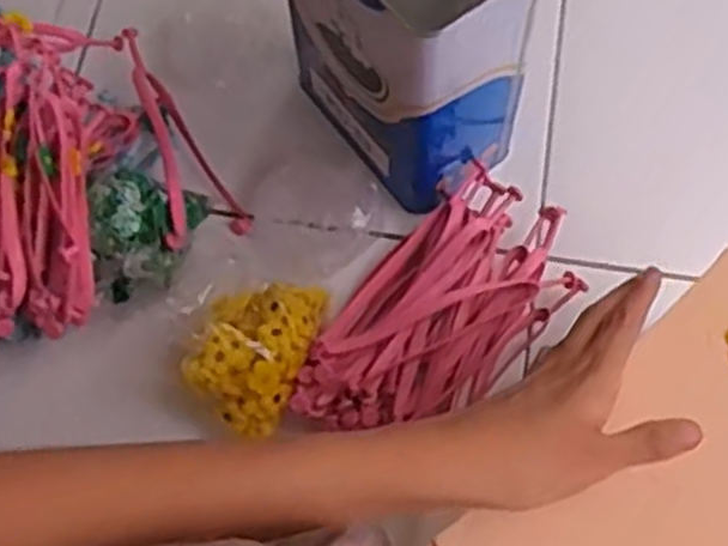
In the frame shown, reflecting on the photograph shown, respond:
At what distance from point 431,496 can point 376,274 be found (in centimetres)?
35.2

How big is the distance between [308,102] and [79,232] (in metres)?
0.210

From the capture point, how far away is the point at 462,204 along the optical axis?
69.5 cm

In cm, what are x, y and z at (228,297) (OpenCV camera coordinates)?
(-9.7, 1.7, 67.7)

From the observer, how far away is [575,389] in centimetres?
38.9

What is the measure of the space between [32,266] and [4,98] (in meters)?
0.123

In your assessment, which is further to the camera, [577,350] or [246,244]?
[246,244]

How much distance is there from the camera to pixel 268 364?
2.110ft

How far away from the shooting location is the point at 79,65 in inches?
31.21

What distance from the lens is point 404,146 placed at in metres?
0.659

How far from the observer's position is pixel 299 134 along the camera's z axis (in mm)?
745

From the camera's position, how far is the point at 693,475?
0.473m

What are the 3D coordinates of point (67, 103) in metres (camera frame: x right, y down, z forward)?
(-0.215, -0.123, 0.693)

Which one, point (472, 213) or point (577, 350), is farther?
point (472, 213)

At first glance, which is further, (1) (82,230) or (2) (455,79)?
(1) (82,230)

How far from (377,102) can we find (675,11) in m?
0.438

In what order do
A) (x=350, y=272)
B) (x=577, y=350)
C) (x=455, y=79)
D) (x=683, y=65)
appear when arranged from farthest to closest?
(x=683, y=65) > (x=350, y=272) > (x=455, y=79) > (x=577, y=350)

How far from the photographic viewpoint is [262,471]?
347 millimetres

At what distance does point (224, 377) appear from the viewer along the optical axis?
25.72 inches

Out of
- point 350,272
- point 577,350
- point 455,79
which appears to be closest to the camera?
point 577,350

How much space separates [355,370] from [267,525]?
309 millimetres

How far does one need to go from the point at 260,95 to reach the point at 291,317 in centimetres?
20.1

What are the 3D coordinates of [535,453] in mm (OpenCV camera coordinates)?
(67, 71, 370)
